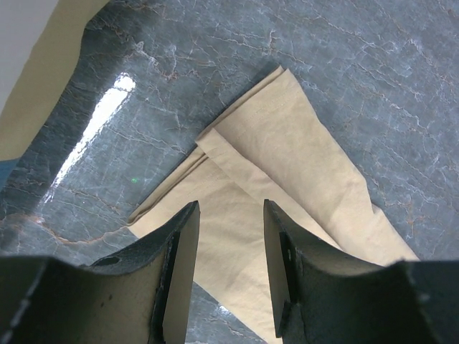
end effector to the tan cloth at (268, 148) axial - 0.107 m.
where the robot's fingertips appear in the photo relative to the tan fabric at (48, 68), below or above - Below.
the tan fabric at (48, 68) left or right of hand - Left.
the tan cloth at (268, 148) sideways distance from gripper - Right: 0.035 m.
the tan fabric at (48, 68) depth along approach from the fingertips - 0.047 m.
